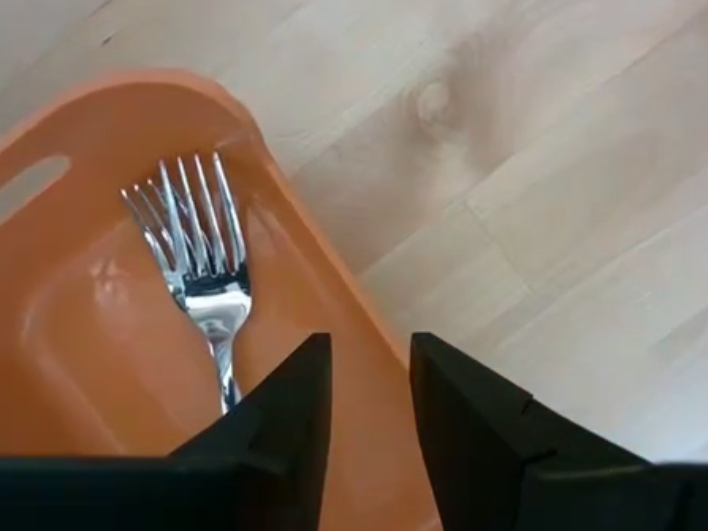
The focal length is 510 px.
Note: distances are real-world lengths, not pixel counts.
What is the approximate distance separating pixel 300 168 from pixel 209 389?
0.095 meters

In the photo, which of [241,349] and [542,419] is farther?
[241,349]

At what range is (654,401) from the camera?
0.218m

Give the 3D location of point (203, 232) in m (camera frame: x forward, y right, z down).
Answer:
(0.189, -0.057, -0.012)

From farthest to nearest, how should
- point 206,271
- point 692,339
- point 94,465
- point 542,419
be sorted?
1. point 692,339
2. point 206,271
3. point 542,419
4. point 94,465

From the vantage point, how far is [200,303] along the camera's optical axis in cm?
19.3

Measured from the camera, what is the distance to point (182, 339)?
0.201 metres

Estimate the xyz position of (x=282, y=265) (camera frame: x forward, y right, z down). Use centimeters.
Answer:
(20.0, -2.8, 0.0)

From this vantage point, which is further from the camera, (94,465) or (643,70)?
(643,70)

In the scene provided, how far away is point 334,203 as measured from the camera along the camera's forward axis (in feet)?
0.659

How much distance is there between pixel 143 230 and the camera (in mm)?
190

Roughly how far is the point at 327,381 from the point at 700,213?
191 mm

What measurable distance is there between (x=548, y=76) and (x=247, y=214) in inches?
4.98

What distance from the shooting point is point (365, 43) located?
19.4 cm

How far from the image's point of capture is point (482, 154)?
202 millimetres

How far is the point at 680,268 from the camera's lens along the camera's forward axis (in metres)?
0.211

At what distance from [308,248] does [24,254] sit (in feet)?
0.331
